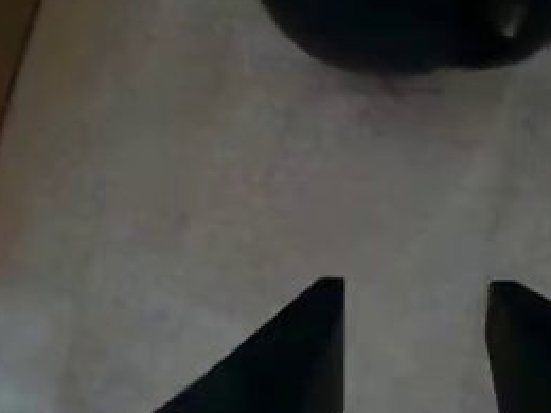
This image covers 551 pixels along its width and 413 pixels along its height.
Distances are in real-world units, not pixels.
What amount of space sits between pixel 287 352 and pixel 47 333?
27.2 centimetres

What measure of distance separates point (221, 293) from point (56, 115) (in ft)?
0.439

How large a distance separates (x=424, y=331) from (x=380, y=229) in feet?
0.139

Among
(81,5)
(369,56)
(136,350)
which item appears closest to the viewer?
(369,56)

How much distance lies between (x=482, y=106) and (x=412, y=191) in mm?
42

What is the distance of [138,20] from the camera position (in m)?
0.341

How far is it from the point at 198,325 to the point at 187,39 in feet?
0.434

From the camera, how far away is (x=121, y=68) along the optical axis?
340 mm

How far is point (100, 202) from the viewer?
0.328 metres

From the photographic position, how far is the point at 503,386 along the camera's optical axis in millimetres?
93

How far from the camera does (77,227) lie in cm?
33.1

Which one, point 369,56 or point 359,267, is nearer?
point 369,56

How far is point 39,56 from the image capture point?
0.366 metres

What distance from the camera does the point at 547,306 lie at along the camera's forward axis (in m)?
0.091

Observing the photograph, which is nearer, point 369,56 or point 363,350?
point 369,56

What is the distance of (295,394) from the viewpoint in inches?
2.67

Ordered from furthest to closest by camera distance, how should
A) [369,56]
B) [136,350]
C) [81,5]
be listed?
1. [81,5]
2. [136,350]
3. [369,56]

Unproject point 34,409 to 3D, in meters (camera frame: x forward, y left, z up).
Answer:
(0.320, 0.106, -0.090)

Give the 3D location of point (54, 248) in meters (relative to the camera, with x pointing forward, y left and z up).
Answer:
(0.335, 0.103, -0.020)

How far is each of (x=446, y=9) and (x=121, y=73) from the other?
196 millimetres

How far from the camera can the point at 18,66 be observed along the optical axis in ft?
1.213

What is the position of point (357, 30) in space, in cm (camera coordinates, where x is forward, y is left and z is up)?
(19.5, -2.4, 5.1)
